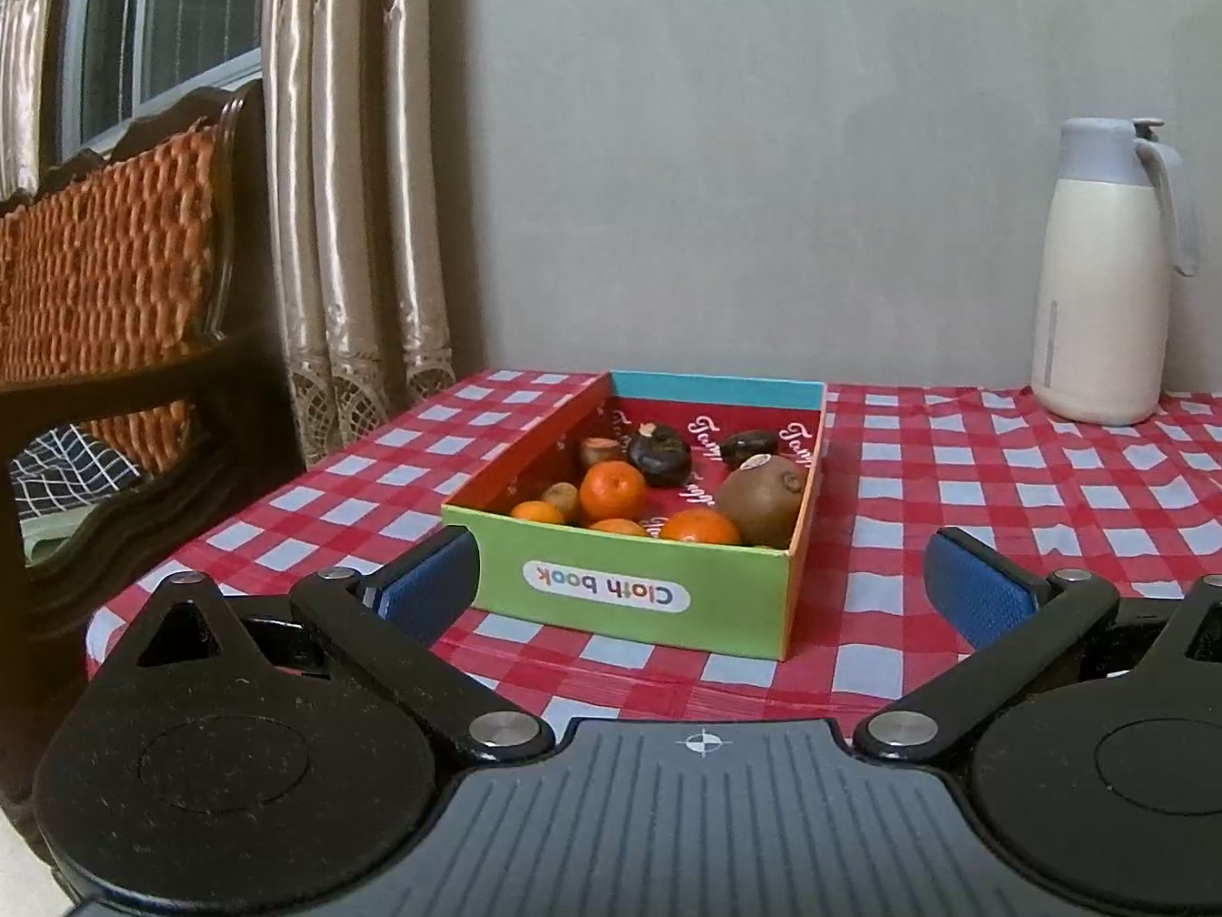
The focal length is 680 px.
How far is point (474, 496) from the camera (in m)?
0.33
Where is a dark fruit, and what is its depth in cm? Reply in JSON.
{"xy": [656, 448], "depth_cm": 45.5}
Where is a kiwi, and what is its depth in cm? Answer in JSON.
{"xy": [761, 498], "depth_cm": 34.7}
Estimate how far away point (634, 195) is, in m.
0.72
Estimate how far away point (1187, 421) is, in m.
0.52
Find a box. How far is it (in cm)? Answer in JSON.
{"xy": [636, 589], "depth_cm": 28.5}
